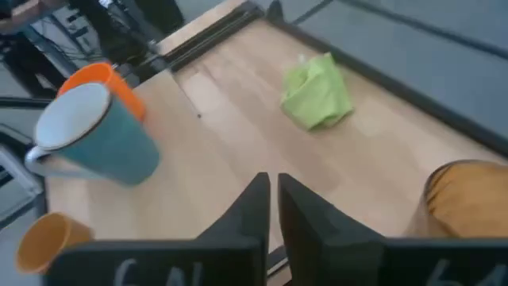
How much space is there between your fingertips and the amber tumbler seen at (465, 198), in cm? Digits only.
28.2
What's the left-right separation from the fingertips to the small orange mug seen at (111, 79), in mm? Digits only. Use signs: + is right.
-205
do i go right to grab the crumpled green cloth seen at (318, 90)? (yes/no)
Yes
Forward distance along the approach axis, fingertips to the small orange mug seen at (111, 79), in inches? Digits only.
10.2
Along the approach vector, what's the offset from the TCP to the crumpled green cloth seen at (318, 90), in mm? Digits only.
405
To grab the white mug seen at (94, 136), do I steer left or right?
left
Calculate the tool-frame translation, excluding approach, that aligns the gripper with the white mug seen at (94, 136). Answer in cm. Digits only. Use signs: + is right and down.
-17.7, 3.3
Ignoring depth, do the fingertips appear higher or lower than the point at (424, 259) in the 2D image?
Higher
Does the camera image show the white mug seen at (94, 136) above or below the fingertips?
Above
